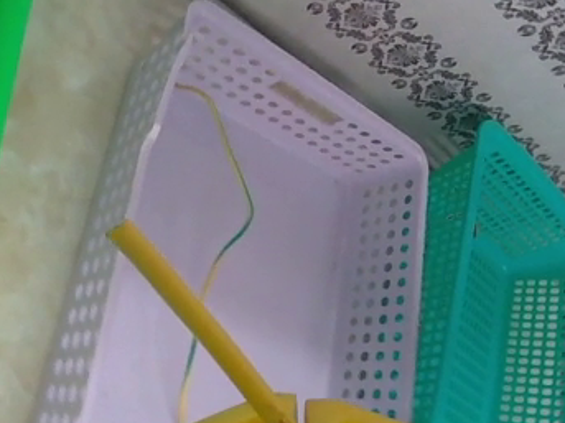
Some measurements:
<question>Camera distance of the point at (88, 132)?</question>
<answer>About 43.5 centimetres</answer>
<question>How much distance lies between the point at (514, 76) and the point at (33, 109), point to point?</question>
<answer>About 40.9 centimetres</answer>
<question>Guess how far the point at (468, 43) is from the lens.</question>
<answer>About 55.5 centimetres</answer>
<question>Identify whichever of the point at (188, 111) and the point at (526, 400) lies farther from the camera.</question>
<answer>The point at (526, 400)</answer>
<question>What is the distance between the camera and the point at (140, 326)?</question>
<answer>About 43.2 centimetres</answer>
